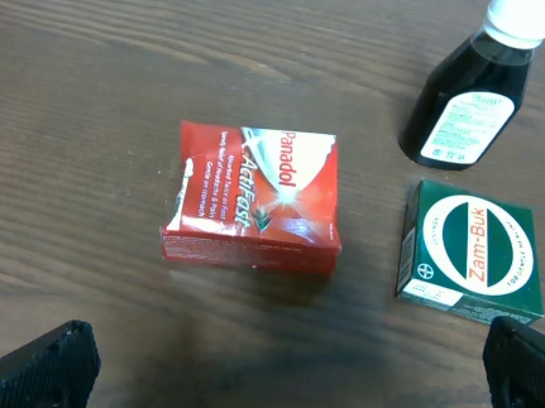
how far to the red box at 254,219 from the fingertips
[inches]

Looks like 3.9 inches.

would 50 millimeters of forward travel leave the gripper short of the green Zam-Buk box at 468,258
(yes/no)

yes

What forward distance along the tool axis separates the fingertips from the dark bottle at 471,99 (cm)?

14.3 centimeters more.

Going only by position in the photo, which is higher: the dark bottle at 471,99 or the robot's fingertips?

The dark bottle at 471,99 is higher in the photo.

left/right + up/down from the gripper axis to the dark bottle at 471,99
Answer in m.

The sideways and vertical offset from the gripper's axis to the dark bottle at 471,99 is 0.099 meters right and 0.024 meters up.

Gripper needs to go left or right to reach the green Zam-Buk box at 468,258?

Right.

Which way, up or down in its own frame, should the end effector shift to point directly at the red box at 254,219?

In the end effector's frame, the vertical direction toward the red box at 254,219 is down.

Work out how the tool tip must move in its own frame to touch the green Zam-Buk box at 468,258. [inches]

It's 3.6 inches right, 1.7 inches down and 3.7 inches forward.

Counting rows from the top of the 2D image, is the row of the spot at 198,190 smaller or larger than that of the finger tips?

The row number is smaller for the spot at 198,190.

